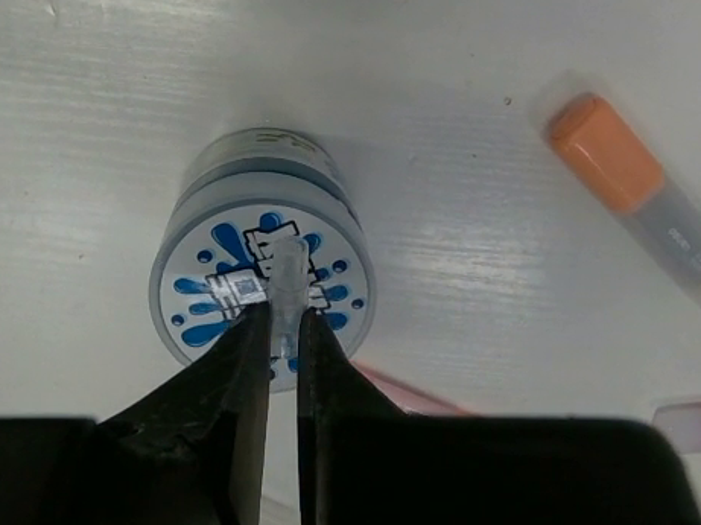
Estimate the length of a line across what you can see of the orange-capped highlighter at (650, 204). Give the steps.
True size ≈ 2.3 cm
Edges: (627, 226), (673, 184)
Apparent size = √((673 − 627)² + (226 − 184)²) = 62 px
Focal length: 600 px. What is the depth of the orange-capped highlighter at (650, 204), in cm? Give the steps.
Distance from the camera = focal length × true size ÷ apparent size = 600 × 2.3 ÷ 62 = 22.3 cm
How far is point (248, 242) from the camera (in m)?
0.158
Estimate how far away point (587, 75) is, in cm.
21.4
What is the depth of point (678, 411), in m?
0.284
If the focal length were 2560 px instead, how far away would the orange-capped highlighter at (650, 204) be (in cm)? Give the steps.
Distance from the camera = focal length × true size ÷ apparent size = 2560 × 2.3 ÷ 62 = 95.0 cm
